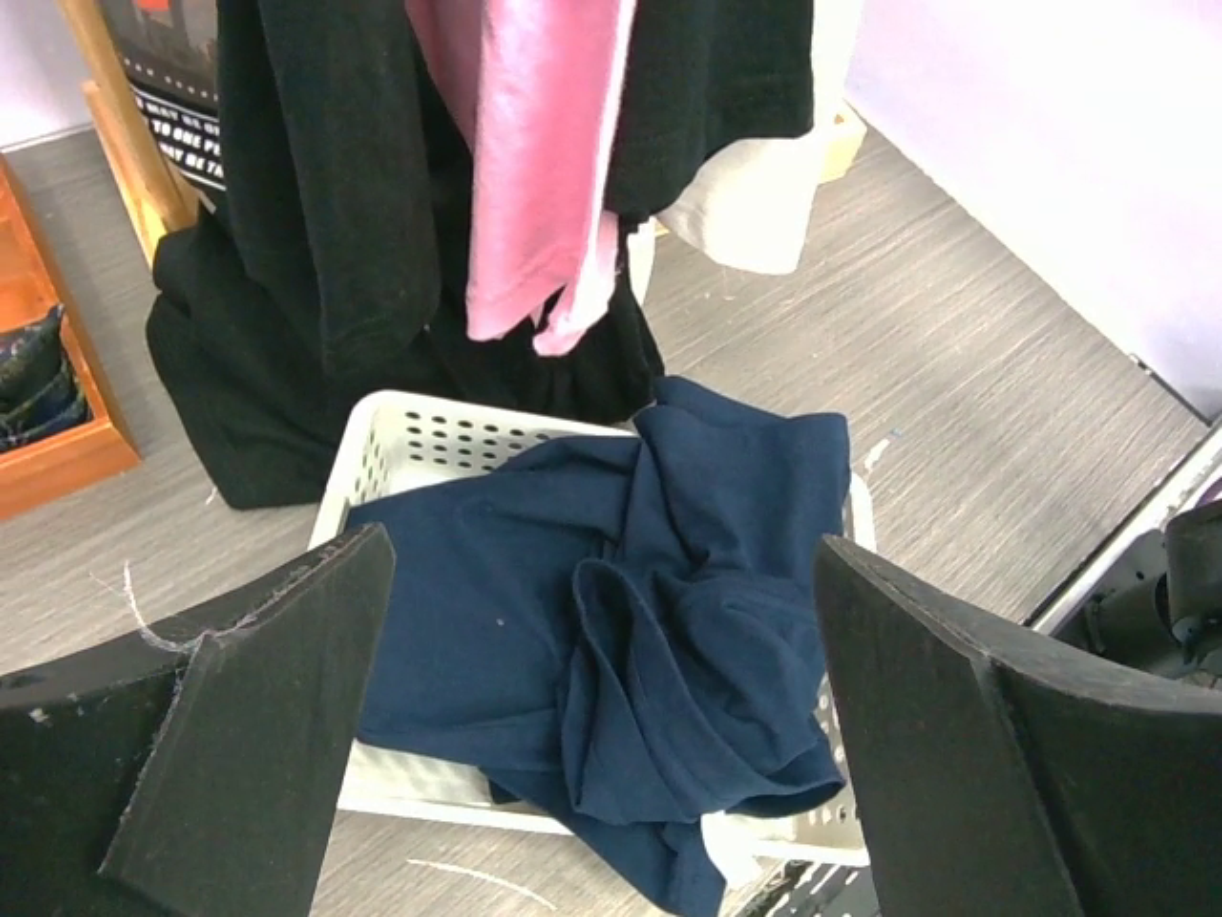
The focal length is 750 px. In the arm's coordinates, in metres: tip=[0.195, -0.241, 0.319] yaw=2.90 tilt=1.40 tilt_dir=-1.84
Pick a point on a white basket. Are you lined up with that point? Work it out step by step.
White basket: pixel (405, 440)
Where the gripper would land if lowered straight down: (522, 740)
Gap right in the image ≈ -0.078 m
Gap up in the image ≈ 0.172 m
Image right, in the arm's axes = (cos(yaw), sin(yaw)) = (cos(2.90), sin(2.90)) = (-0.971, 0.239)
Image up, in the arm's axes = (-sin(yaw), cos(yaw)) = (-0.239, -0.971)
Move = gap right × image right + gap up × image up = -0.078 × (-0.971, 0.239) + 0.172 × (-0.239, -0.971) = (0.035, -0.186) m
New position = tip + move = (0.195, -0.241) + (0.035, -0.186) = (0.230, -0.427) m
Length of the move = √(0.035² + (-0.186)²) = 0.189 m
Lined up (within 0.02 m)? 0.189 ≥ 0.02, so no
